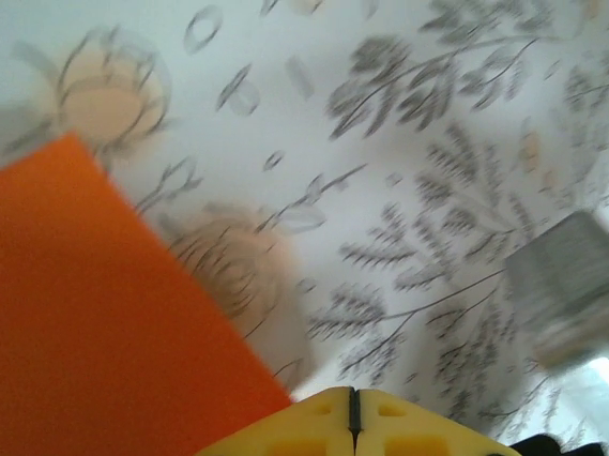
the orange sheet at (126, 374) vertical offset from gripper line, gripper frame	1.9 cm up.
the orange sheet at (126, 374) lateral position vs fingertips	4.2 cm to the left.
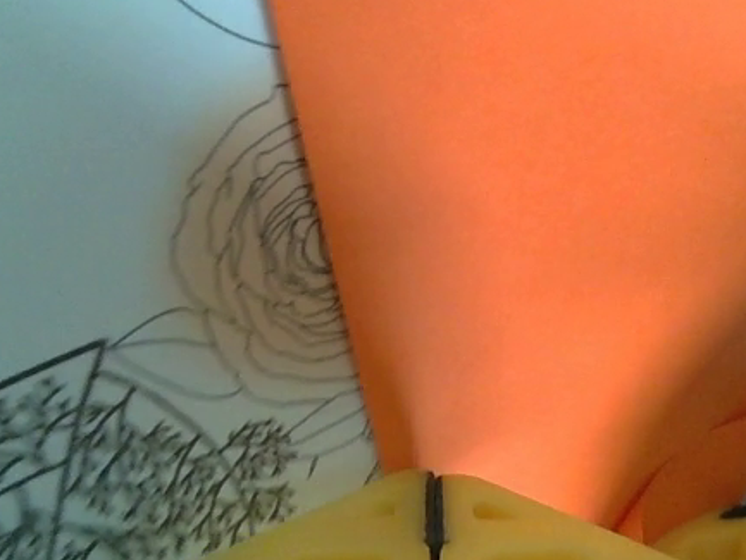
the orange paper at (565, 88) vertical offset from gripper line, gripper frame	5.3 cm up.
the orange paper at (565, 88) lateral position vs fingertips	1.8 cm to the right.
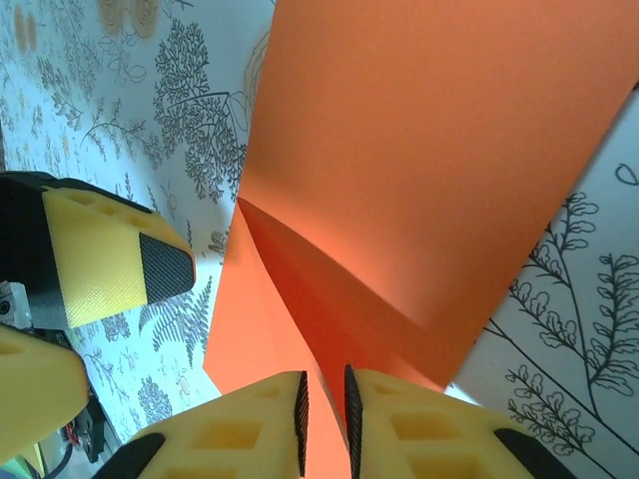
the orange paper at (424, 132) vertical offset from gripper line, gripper frame	5.6 cm up.
the orange paper at (424, 132) lateral position vs fingertips	2.3 cm to the right.
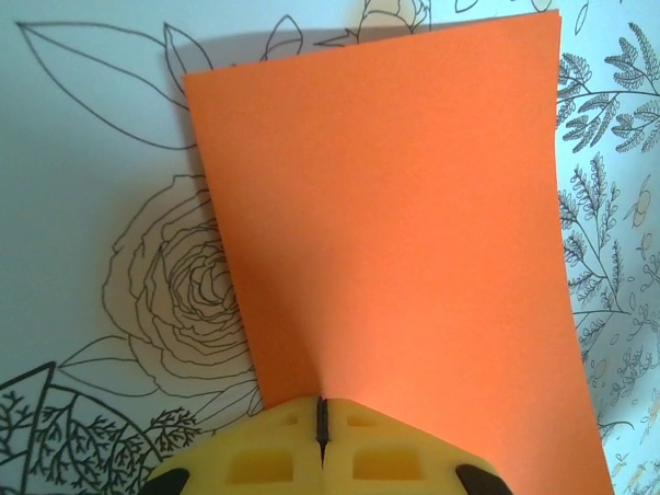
the orange sheet at (381, 172) vertical offset from gripper line, gripper frame	5.2 cm up.
the orange sheet at (381, 172) lateral position vs fingertips	1.1 cm to the right.
